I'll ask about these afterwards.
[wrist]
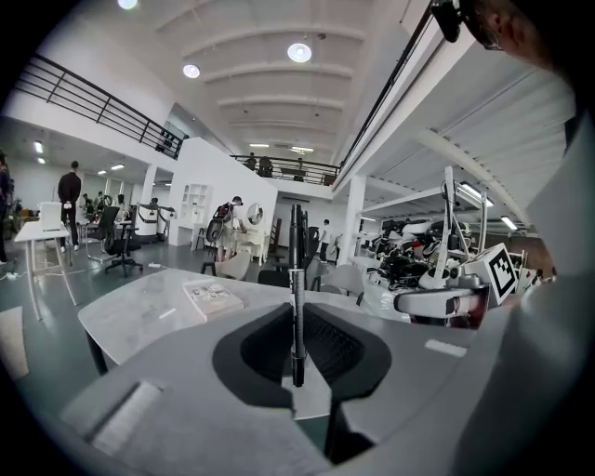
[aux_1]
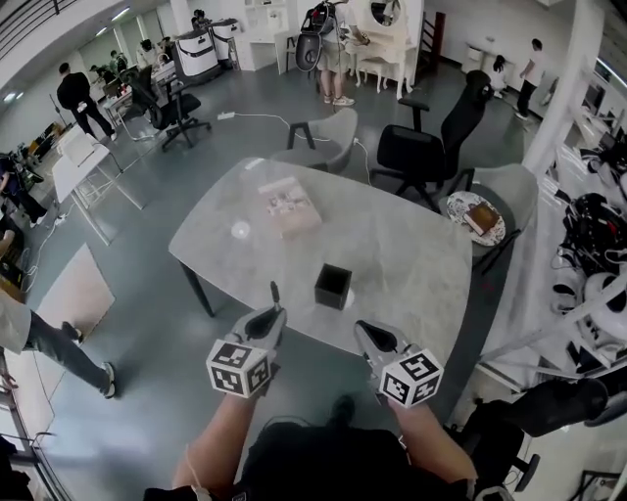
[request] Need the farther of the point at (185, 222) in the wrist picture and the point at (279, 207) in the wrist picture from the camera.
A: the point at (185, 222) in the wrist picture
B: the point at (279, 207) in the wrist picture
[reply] B
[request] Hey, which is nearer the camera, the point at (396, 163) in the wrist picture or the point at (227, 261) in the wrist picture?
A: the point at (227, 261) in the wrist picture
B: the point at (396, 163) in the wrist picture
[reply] A
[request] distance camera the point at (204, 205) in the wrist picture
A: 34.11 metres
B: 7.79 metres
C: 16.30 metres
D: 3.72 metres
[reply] D
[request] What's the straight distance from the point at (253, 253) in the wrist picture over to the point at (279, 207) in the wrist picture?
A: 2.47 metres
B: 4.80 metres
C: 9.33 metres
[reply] A
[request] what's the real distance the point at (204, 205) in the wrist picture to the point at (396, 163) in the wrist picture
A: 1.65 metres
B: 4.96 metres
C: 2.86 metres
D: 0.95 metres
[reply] B
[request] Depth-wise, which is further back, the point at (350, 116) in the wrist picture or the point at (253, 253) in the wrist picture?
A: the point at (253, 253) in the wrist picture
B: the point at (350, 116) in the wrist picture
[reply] B
